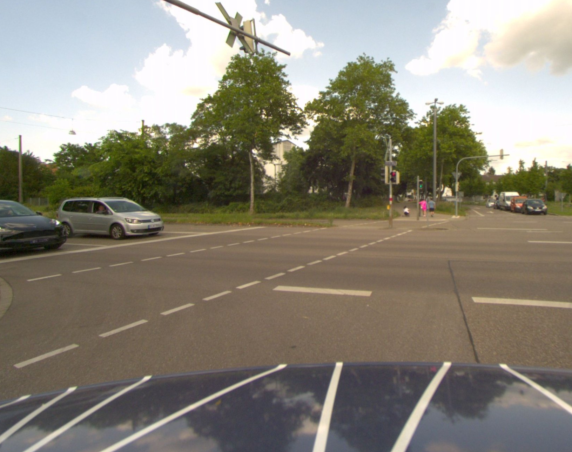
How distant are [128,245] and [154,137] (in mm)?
27345

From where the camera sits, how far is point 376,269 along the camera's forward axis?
23.5 ft

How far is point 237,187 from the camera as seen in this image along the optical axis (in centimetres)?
3301

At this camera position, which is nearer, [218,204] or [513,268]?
[513,268]

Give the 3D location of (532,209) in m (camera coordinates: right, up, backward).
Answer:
(23.40, 1.43, -26.69)

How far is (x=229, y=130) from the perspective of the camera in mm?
27630

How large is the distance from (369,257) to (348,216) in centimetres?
1601

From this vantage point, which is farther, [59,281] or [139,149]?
[139,149]

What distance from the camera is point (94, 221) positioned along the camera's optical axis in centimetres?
1376

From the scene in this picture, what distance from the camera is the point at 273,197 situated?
36955 mm

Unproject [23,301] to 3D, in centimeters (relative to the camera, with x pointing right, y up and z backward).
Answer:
(-434, -123, -641)

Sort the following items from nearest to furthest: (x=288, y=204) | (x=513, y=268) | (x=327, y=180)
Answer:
(x=513, y=268), (x=288, y=204), (x=327, y=180)

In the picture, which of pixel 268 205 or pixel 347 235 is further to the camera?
pixel 268 205

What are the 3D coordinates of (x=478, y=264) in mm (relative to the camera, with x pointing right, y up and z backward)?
(4608, -937, -7031)

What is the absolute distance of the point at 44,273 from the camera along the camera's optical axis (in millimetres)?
8638

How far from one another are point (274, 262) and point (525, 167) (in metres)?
51.5

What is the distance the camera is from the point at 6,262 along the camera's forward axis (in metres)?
10.3

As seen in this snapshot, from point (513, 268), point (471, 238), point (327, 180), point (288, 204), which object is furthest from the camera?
point (327, 180)

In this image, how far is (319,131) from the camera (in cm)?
2599

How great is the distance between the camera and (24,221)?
11143mm

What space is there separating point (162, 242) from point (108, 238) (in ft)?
10.1

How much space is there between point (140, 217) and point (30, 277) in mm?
5736

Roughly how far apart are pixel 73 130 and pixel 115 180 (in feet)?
20.2
